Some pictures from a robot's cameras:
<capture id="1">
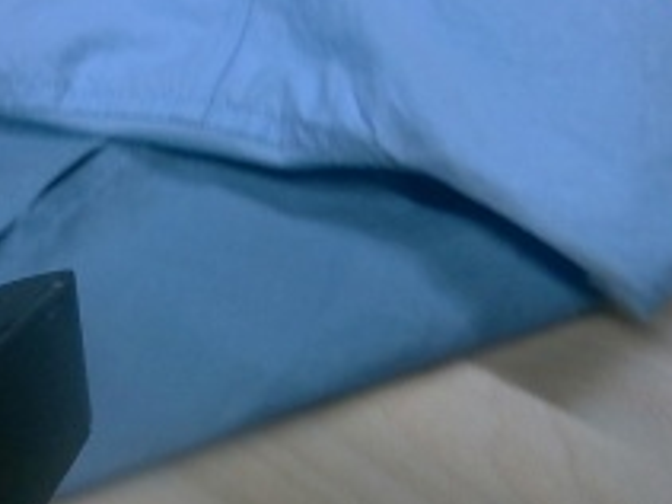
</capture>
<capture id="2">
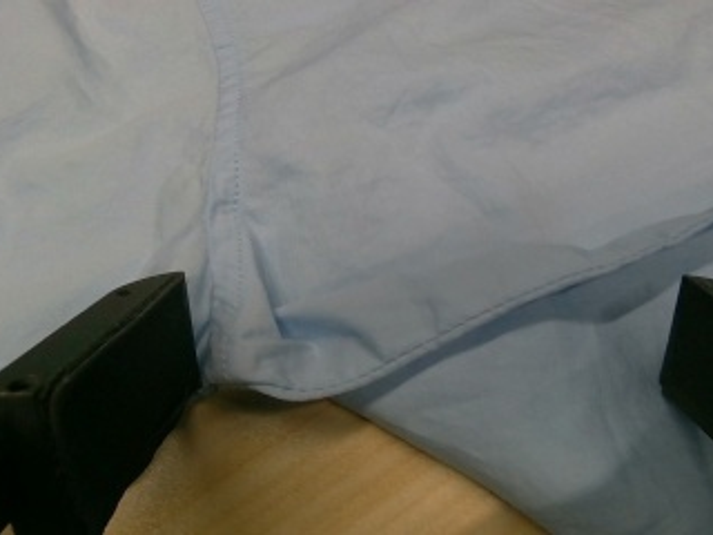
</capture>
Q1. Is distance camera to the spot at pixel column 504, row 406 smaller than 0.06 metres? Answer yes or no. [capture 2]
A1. no

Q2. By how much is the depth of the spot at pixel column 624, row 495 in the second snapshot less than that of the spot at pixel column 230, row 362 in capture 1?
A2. 0.062 metres

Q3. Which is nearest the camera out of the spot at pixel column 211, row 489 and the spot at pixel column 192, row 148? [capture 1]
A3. the spot at pixel column 211, row 489

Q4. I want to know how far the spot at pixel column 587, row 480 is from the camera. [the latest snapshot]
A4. about 0.080 metres

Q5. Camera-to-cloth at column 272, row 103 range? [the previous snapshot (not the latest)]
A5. about 0.167 metres

